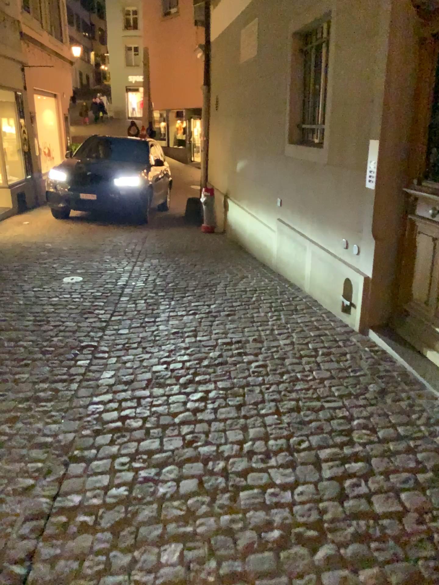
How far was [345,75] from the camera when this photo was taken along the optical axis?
342 centimetres

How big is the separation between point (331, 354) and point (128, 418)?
1.35m

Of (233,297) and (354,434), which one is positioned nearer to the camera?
(354,434)

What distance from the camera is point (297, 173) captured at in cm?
463

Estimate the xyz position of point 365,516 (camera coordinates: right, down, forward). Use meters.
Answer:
(0.53, 0.83, 1.73)

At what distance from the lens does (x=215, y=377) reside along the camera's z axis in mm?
2887

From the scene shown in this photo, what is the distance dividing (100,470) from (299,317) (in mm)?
2113

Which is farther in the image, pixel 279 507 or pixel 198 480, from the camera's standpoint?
pixel 198 480

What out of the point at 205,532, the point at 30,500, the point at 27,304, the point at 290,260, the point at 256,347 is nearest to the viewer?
the point at 205,532

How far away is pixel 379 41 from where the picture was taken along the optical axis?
285cm

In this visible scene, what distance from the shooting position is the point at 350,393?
2.59 meters

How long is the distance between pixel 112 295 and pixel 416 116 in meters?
3.00

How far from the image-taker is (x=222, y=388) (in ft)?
8.99

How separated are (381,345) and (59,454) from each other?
2.06 metres

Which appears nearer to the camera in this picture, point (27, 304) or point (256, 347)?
point (256, 347)

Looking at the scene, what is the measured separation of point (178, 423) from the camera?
243cm

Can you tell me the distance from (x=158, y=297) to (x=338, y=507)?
2.99m

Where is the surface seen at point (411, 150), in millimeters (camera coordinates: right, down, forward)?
(1183, -829, 2955)

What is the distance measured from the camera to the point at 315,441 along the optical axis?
2.19 meters

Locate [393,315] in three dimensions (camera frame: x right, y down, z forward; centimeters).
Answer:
(120, 20, 332)

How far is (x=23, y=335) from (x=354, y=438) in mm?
2547

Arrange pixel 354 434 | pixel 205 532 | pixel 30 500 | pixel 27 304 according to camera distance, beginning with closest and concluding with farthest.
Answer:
pixel 205 532, pixel 30 500, pixel 354 434, pixel 27 304

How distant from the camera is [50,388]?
284 centimetres
